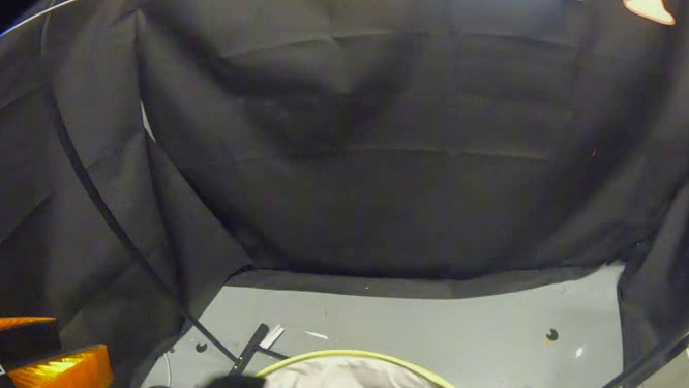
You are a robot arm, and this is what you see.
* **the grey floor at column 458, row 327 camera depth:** 101.8 centimeters
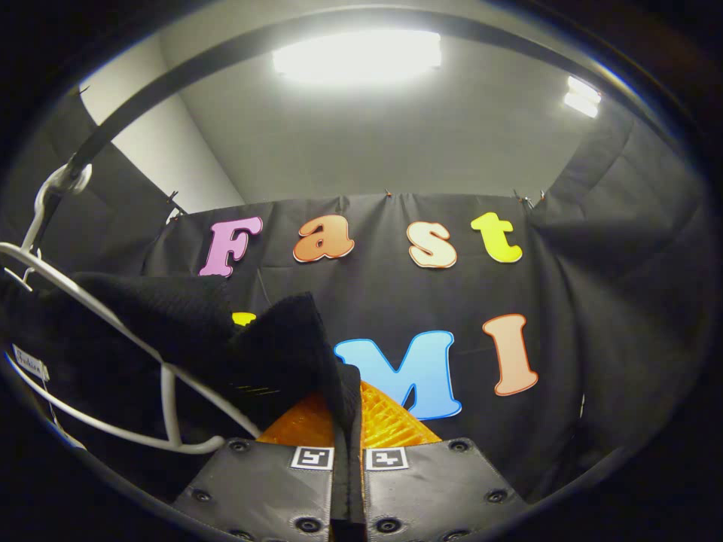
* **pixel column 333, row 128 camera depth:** 172.6 centimeters
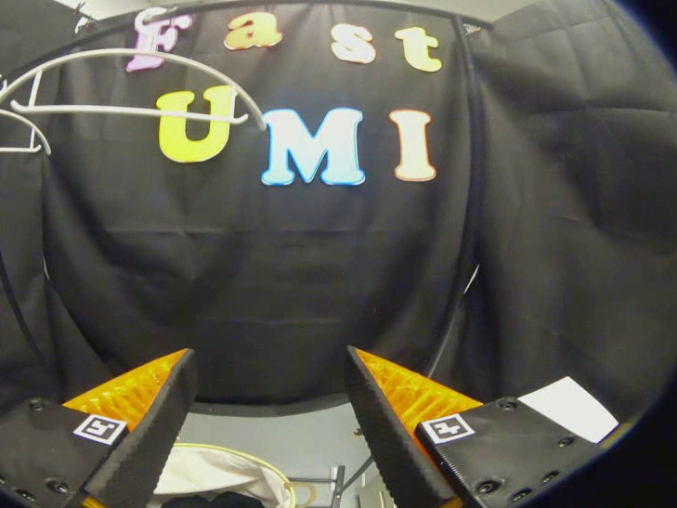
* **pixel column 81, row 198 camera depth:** 73.8 centimeters
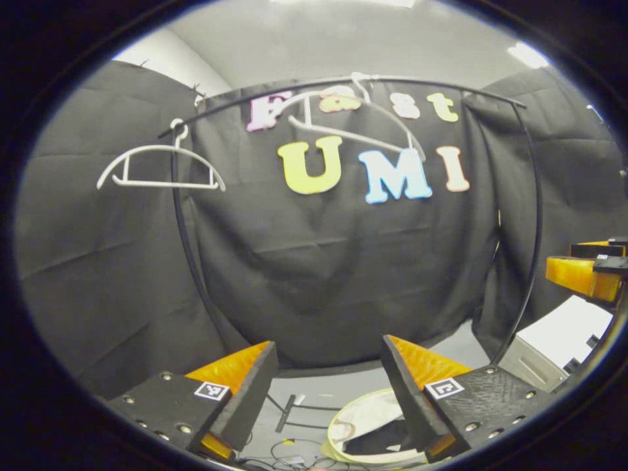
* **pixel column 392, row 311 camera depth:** 98.2 centimeters
